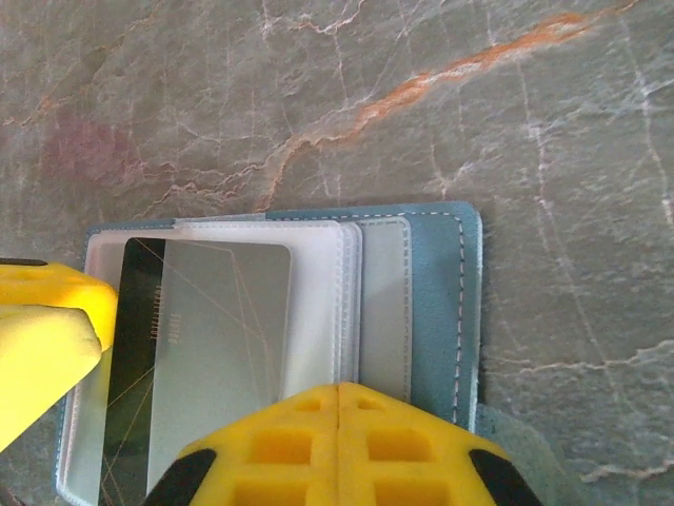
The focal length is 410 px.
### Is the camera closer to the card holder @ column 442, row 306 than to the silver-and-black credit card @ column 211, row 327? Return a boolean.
true

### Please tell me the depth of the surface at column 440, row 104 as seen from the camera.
That's 0.095 m.

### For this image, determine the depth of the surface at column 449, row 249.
Roughly 0.088 m.

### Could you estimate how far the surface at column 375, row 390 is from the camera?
Depth: 0.092 m.

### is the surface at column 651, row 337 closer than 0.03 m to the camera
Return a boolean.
false

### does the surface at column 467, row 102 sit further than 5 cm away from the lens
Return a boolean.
true

